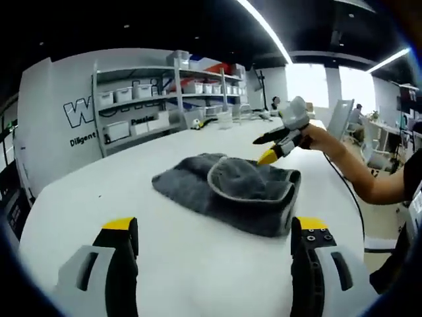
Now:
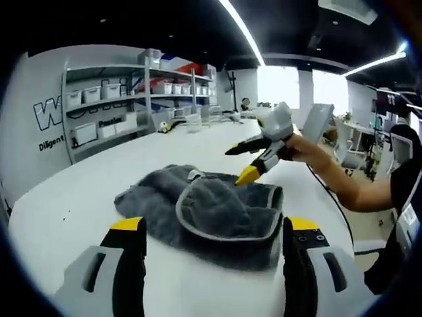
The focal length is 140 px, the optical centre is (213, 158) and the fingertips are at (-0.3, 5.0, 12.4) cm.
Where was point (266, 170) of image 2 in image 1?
[284, 154]
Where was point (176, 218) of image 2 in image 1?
[206, 184]
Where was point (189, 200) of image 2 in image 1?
[218, 171]
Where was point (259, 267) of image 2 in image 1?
[271, 231]
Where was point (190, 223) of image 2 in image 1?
[218, 187]
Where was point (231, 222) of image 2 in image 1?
[251, 189]
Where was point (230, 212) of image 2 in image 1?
[250, 181]
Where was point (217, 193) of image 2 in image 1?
[241, 168]
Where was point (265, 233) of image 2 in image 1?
[278, 197]
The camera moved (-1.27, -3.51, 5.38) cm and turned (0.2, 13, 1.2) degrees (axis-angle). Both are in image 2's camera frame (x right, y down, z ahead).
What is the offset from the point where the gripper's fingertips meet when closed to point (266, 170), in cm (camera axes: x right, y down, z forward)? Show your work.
Match in image 1: (284, 154)
Lens distortion: too large to triangulate
Estimated depth ≈ 25.8 cm
Right of the camera ≈ 10.3 cm
Down from the camera ≈ 2.3 cm
From the fingertips = (right, down, depth) − fingertips = (10.3, 2.3, 25.8) − (-0.3, 5.0, 12.4) = (10.6, -2.7, 13.4) cm
If I closed now, would that point be between the fingertips? no
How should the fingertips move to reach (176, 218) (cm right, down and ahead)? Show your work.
Match in image 1: (206, 184)
Lens distortion: too large to triangulate
Estimated depth ≈ 21.8 cm
Right of the camera ≈ -6.4 cm
Down from the camera ≈ 10.3 cm
From the fingertips = (right, down, depth) − fingertips = (-6.4, 10.3, 21.8) − (-0.3, 5.0, 12.4) = (-6.1, 5.3, 9.4) cm
If I closed now, would that point be between the fingertips? no
